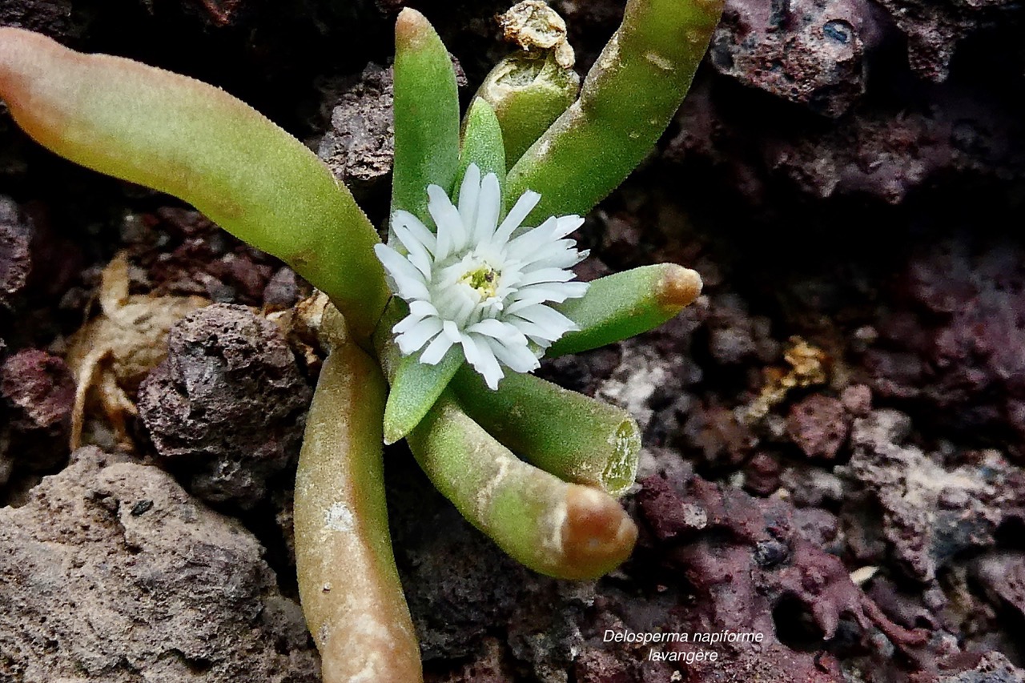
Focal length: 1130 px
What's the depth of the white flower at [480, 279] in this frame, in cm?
8 centimetres
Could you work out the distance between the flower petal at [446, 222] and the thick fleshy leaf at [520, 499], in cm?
2 centimetres
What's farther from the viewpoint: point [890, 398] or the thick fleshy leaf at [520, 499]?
point [890, 398]
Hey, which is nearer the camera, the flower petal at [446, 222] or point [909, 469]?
the flower petal at [446, 222]
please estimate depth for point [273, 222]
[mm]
77 millimetres
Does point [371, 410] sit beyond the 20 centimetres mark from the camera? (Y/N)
N
